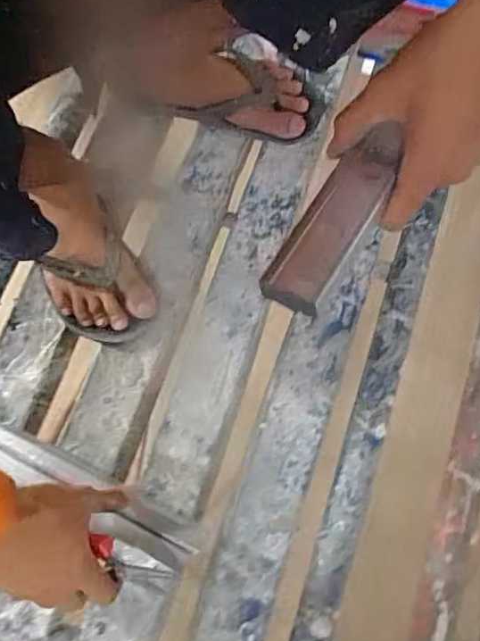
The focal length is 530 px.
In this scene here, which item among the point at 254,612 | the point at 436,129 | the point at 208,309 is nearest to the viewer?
the point at 436,129

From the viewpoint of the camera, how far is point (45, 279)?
0.599 meters

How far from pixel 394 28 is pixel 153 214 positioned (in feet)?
1.144

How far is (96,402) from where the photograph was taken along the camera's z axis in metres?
0.584

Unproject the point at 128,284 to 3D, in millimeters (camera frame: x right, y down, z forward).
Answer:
(-122, -41, 581)

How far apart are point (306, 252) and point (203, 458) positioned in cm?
32.5

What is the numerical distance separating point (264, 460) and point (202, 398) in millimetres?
93

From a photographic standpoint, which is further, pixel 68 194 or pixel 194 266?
pixel 194 266

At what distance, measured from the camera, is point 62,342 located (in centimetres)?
59.9

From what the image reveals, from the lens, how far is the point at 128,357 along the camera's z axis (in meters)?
0.592

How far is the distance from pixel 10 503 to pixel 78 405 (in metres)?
0.191

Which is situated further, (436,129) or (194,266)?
(194,266)

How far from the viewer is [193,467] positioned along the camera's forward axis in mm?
563

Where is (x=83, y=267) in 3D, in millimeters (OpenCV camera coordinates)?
(-167, -58, 568)

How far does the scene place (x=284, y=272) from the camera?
0.303 metres

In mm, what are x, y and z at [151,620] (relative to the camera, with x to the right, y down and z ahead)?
(-87, 295, 527)

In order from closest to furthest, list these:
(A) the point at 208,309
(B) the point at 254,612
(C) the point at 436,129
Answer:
(C) the point at 436,129, (B) the point at 254,612, (A) the point at 208,309

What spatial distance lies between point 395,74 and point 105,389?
43.4 centimetres

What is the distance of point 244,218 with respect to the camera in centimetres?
62.9

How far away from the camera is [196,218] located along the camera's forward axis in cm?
63.1

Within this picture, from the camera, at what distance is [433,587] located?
1.732 feet

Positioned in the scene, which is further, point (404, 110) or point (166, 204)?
point (166, 204)

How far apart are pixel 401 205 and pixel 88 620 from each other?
19.24 inches
